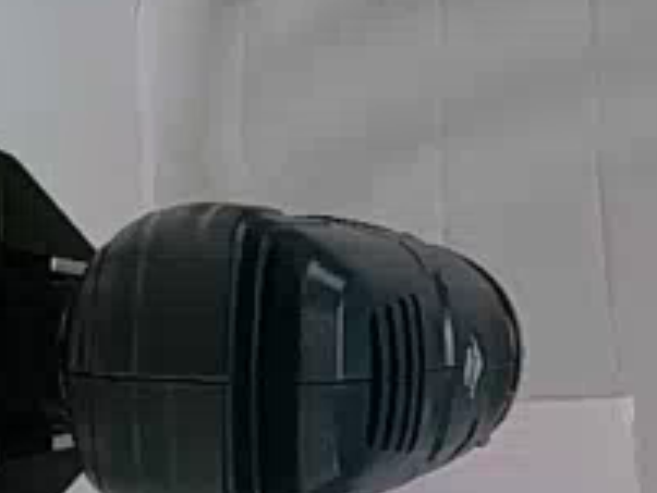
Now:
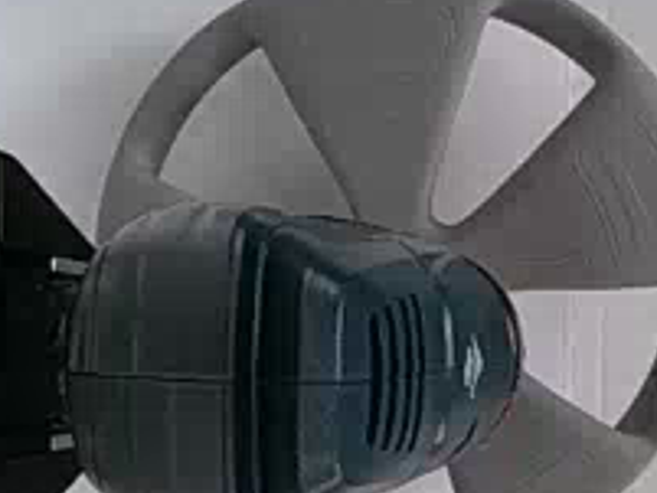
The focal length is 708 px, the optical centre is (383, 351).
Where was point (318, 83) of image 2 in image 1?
out of view
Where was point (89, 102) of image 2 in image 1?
out of view
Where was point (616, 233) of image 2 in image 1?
out of view
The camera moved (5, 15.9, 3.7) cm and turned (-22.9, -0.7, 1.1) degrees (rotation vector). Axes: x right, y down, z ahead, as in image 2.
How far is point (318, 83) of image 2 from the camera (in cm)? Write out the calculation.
In image 1: out of view, so can't triangulate
Depth by eye ≈ 29.6 cm
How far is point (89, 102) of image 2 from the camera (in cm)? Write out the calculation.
In image 1: out of view, so can't triangulate
Depth by eye ≈ 36.8 cm
